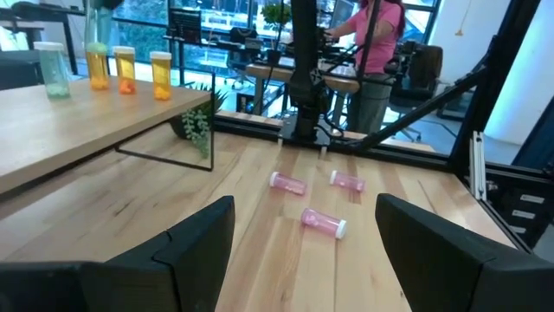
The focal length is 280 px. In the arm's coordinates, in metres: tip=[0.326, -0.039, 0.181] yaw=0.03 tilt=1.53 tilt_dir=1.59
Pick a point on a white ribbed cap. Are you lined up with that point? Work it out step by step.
White ribbed cap: at (43, 46)
Spot straight below the gripper: below the image
Offset right in the image ≈ -0.283 m
Offset up in the image ≈ 0.242 m
Image right, in the arm's axes = (cos(yaw), sin(yaw)) = (cos(0.03), sin(0.03)) = (1.000, 0.030)
Image up, in the arm's axes = (-sin(yaw), cos(yaw)) = (-0.030, 1.000)
Move = offset right · image right + offset up · image up = -0.283 · (1.000, 0.030) + 0.242 · (-0.030, 1.000) = (-0.290, 0.234) m
Goal = tip + move = (0.326, -0.039) + (-0.290, 0.234) = (0.036, 0.195) m
Distance to move = √((-0.290)² + 0.234²) = 0.373 m
Lined up (within 0.02 m)? 0.373 ≥ 0.02, so no
